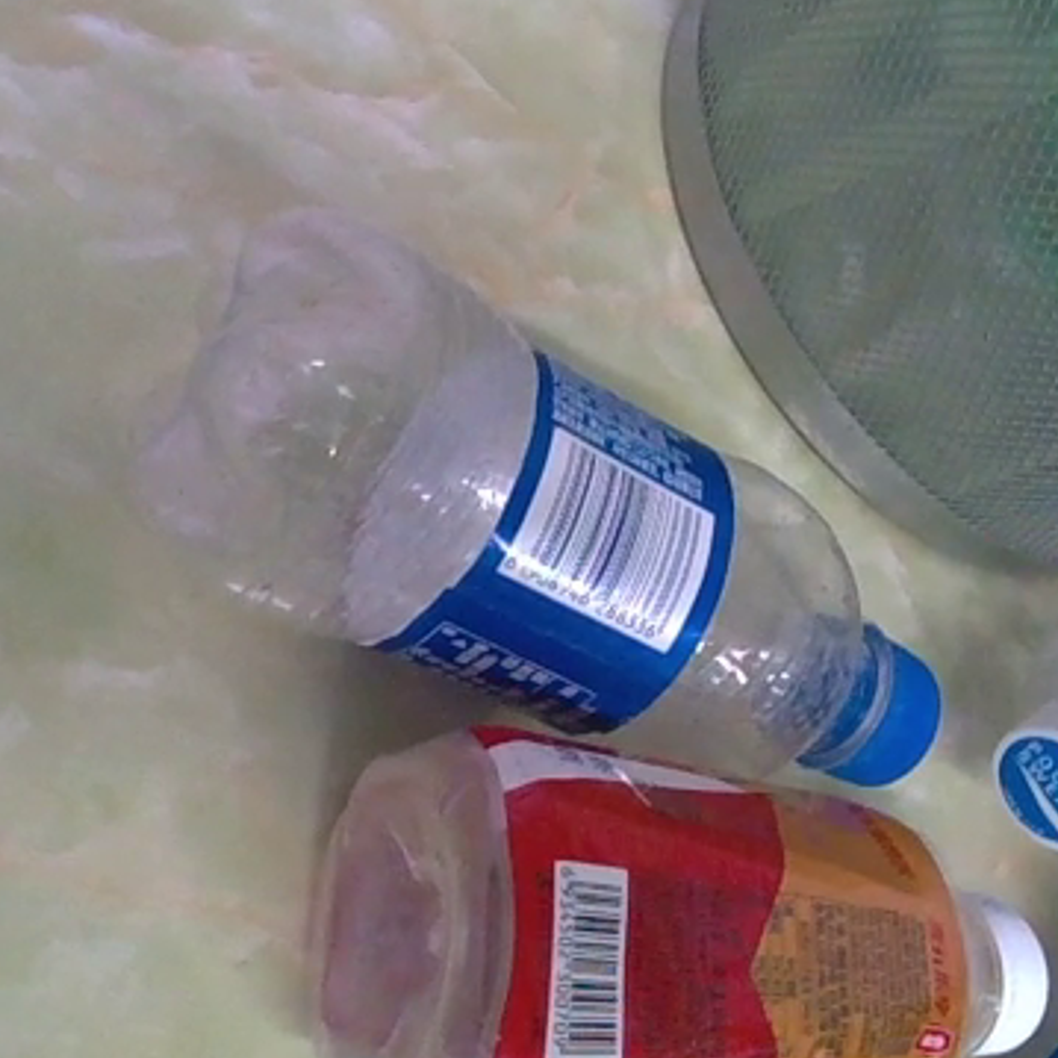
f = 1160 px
> Ignore everything else; how wide is the blue-labelled bottle seen at [408, 481]? No need to be exact. Use a full sentence.
The width across the blue-labelled bottle seen at [408, 481] works out to 51 mm.
> Estimate depth: the blue-labelled bottle seen at [408, 481]. No need to be exact. Use a full sentence.
The blue-labelled bottle seen at [408, 481] lies at roughly 166 mm from the camera.
